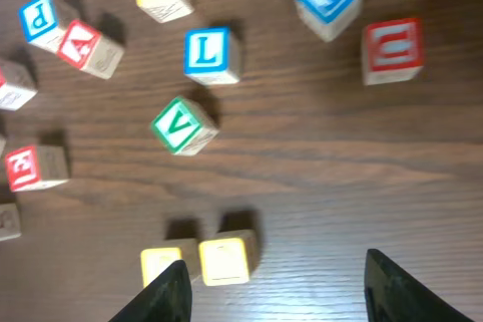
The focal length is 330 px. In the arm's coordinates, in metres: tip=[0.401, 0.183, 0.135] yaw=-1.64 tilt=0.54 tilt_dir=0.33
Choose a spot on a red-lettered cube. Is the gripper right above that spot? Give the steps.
Red-lettered cube: at (36, 163)
Where the gripper would land: (313, 226)
Error right in the image ≈ -0.211 m
Error up in the image ≈ 0.046 m
Image right, in the arm's axes = (cos(yaw), sin(yaw)) = (cos(-1.64), sin(-1.64)) = (-0.069, -0.998)
Image up, in the arm's axes = (-sin(yaw), cos(yaw)) = (0.998, -0.069)
Move = error right · image right + error up · image up = -0.211 · (-0.069, -0.998) + 0.046 · (0.998, -0.069) = (0.060, 0.207) m
Goal = tip + move = (0.401, 0.183) + (0.060, 0.207) = (0.461, 0.390) m
Distance to move = √(0.060² + 0.207²) = 0.216 m
Lined up (within 0.02 m)? 0.216 ≥ 0.02, so no
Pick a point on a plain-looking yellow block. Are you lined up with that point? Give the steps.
Plain-looking yellow block: at (227, 252)
Where the gripper would land: (313, 226)
Error right in the image ≈ -0.053 m
Error up in the image ≈ -0.015 m
Image right, in the arm's axes = (cos(yaw), sin(yaw)) = (cos(-1.64), sin(-1.64)) = (-0.069, -0.998)
Image up, in the arm's axes = (-sin(yaw), cos(yaw)) = (0.998, -0.069)
Move = error right · image right + error up · image up = -0.053 · (-0.069, -0.998) + (-0.015) · (0.998, -0.069) = (-0.011, 0.054) m
Goal = tip + move = (0.401, 0.183) + (-0.011, 0.054) = (0.390, 0.237) m
Distance to move = √((-0.011)² + 0.054²) = 0.055 m
Lined up (within 0.02 m)? 0.055 ≥ 0.02, so no
